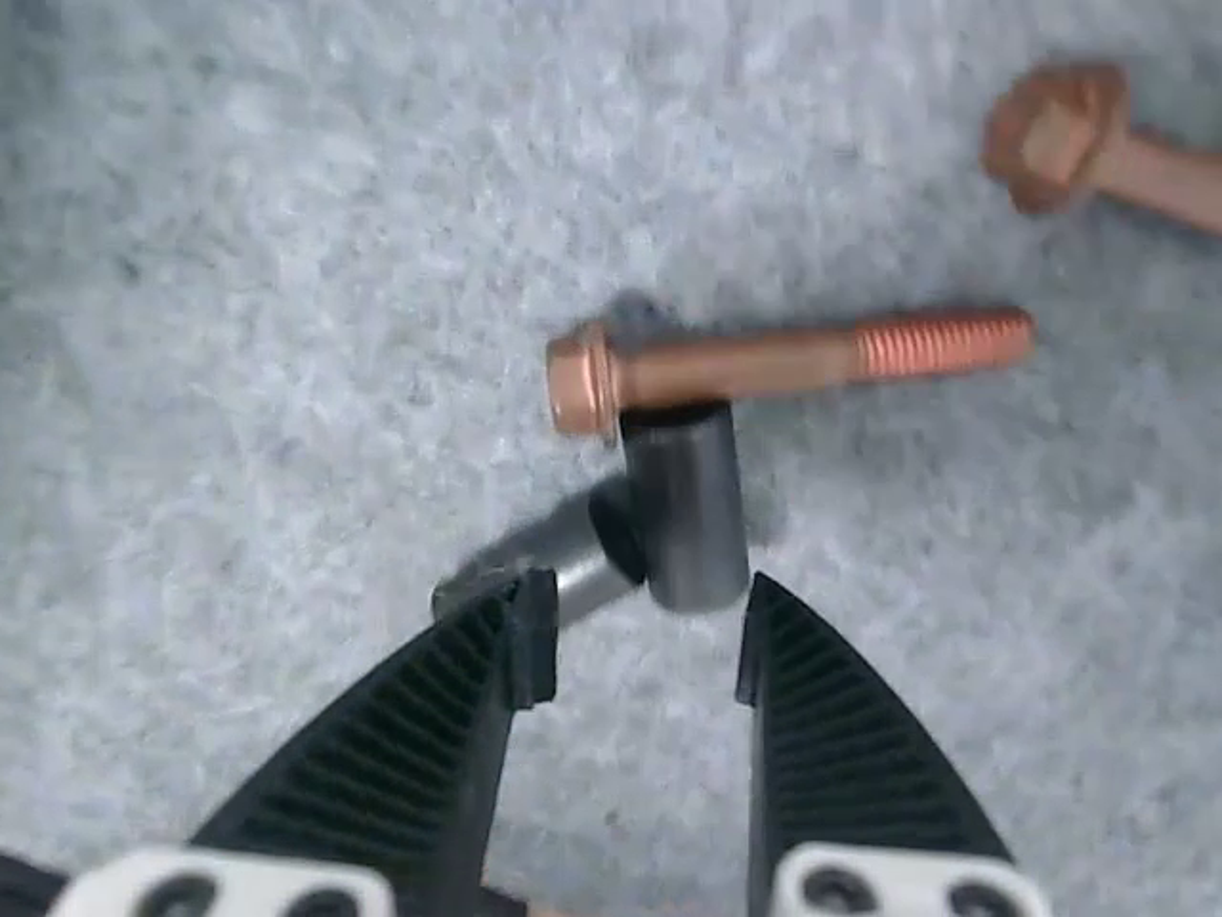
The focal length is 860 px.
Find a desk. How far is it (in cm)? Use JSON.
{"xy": [230, 289], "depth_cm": 13.7}
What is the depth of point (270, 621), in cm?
16.5
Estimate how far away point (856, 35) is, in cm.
12.2
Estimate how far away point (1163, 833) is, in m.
0.188
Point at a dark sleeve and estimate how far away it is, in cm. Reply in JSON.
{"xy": [686, 507], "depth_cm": 13.6}
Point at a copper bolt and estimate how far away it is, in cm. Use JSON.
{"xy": [783, 365], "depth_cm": 13.1}
